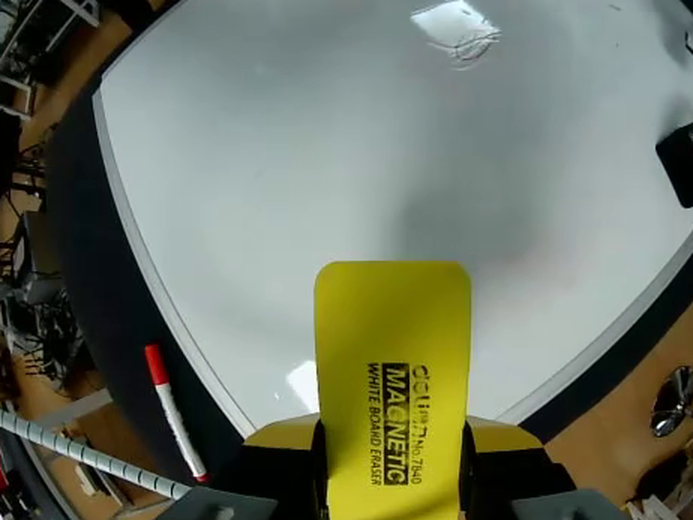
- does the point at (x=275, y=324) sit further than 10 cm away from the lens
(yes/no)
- Yes
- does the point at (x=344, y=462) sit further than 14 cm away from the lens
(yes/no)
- No
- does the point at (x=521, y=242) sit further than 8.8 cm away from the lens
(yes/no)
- Yes
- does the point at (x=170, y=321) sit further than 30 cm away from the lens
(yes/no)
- No
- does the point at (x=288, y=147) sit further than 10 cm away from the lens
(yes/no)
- Yes
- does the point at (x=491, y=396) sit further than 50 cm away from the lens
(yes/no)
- No
